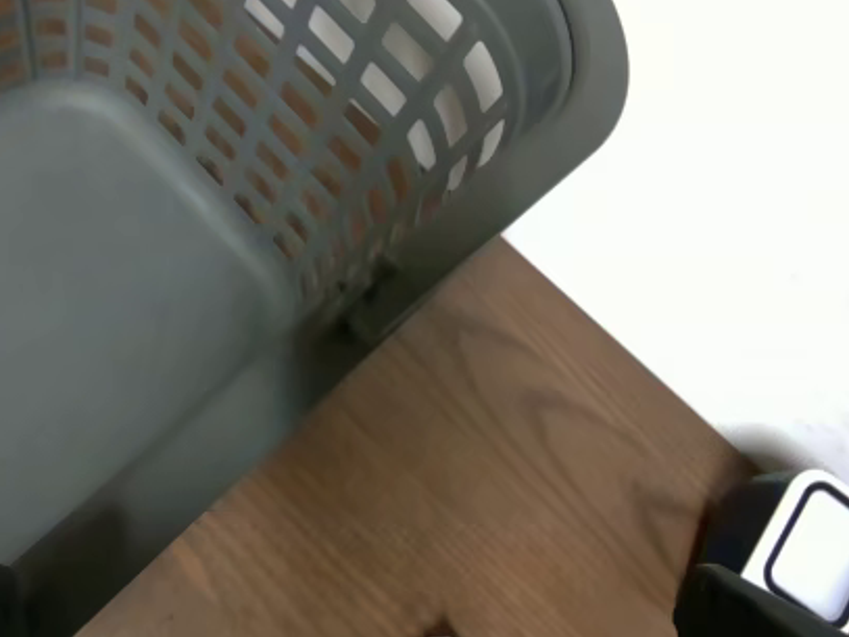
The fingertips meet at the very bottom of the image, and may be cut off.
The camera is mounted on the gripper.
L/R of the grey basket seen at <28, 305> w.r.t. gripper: left
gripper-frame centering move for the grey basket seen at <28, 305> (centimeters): left by 17, down by 6
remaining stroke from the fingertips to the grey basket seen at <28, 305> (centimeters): 27
